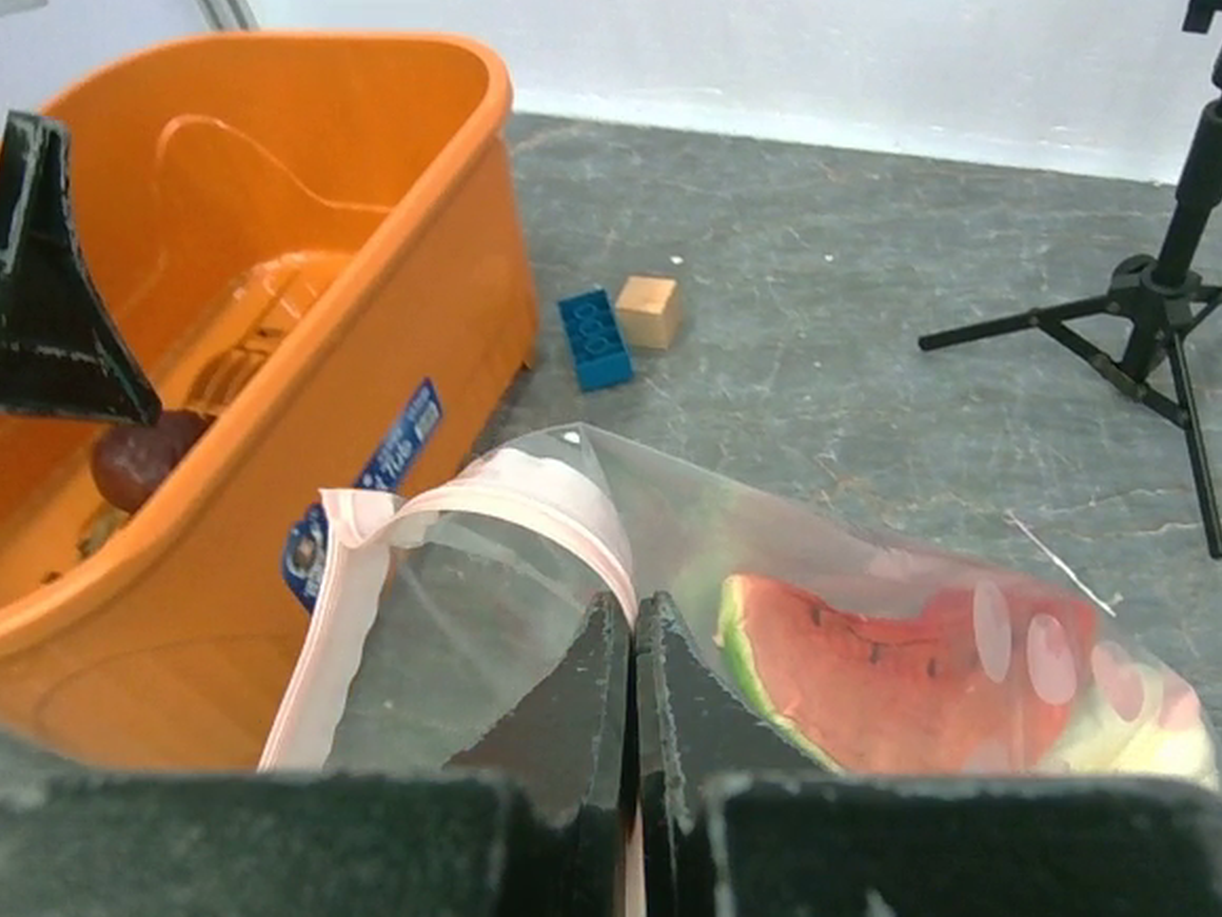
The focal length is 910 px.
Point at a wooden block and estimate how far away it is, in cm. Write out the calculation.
Position in the image: (645, 304)
Edge pixels: (647, 277), (647, 346)
Apparent size = 346 - 277 = 69 px
True size ≈ 4.0 cm
Depth = focal length · true size / apparent size = 910 · 4.0 / 69 = 52.8 cm
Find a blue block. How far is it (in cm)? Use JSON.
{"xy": [590, 323], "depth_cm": 53.0}
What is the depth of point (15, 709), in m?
0.30
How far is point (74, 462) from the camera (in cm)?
51.9
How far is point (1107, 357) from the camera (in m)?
0.46
